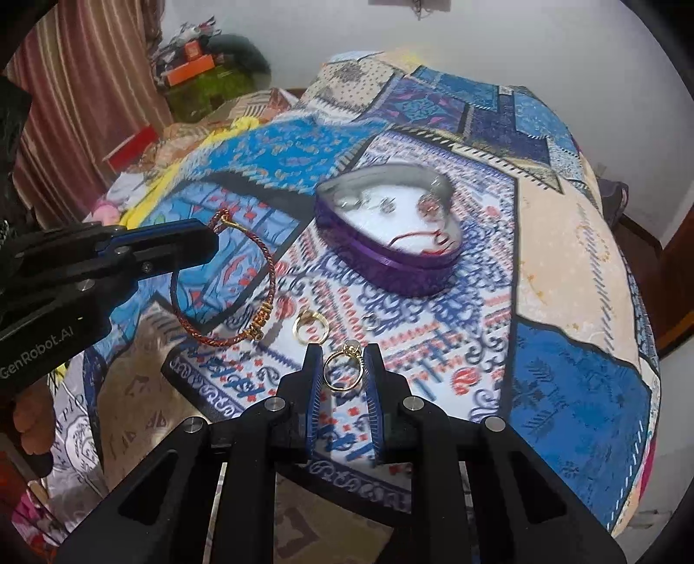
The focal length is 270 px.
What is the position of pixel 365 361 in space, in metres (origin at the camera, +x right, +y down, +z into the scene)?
(0.011, 0.031, 0.110)

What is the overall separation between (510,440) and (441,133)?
34.3 centimetres

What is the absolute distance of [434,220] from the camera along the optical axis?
162 millimetres

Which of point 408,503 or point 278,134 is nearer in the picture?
point 408,503

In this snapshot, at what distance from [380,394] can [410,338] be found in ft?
0.198

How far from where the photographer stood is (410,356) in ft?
0.429

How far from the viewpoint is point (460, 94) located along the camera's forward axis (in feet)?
1.748

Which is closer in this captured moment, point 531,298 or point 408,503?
point 408,503

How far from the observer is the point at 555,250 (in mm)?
182

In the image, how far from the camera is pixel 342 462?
0.093 meters

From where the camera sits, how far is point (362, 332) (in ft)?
0.471

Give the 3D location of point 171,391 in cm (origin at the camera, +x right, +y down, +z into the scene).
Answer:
(-8.8, 5.5, 11.5)

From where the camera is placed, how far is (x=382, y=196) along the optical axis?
186 millimetres

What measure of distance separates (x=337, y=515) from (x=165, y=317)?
0.158 m

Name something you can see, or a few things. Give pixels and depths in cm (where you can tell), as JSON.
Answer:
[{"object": "gold ring", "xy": [342, 369]}, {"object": "purple heart-shaped tin", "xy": [391, 256], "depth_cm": 13.8}, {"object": "quilt", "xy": [564, 243], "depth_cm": 18.7}, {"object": "bracelet", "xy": [243, 300]}]

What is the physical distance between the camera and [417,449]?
0.201 ft

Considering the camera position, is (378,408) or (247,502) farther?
(378,408)

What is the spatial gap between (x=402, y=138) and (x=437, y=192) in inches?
5.32
